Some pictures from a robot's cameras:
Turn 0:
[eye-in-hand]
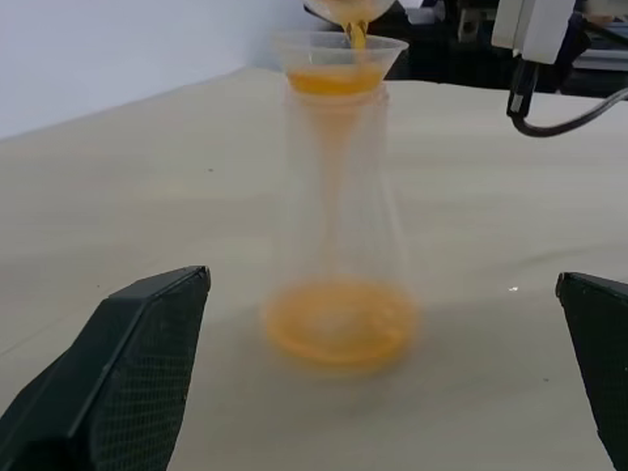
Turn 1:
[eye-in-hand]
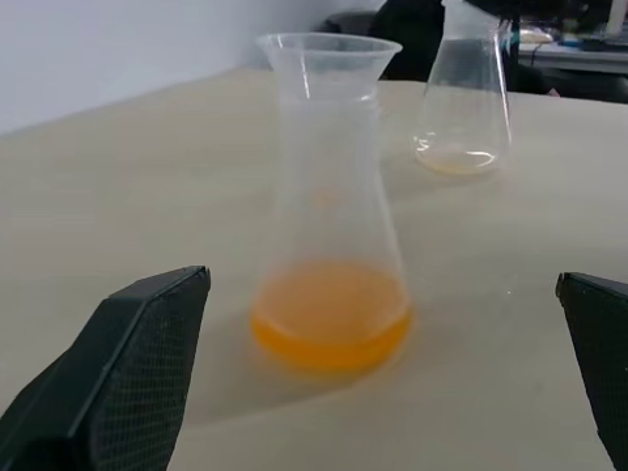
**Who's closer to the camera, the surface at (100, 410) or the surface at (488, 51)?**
surface at (100, 410)

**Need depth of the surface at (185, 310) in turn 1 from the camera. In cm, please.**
8.9

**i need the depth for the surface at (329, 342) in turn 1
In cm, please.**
24.5

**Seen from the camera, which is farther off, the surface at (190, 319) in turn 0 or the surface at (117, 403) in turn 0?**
surface at (190, 319) in turn 0

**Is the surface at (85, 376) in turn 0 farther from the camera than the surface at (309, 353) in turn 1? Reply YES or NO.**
NO

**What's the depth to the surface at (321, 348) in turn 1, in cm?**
24.5

